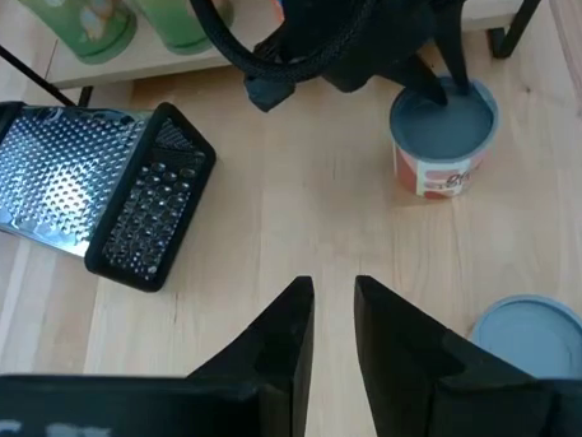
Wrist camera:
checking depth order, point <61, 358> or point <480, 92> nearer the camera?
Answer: Point <480, 92>
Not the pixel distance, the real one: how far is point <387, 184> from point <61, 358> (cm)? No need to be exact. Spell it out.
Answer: Twenty-nine centimetres
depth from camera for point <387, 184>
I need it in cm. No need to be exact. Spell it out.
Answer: Thirty-one centimetres
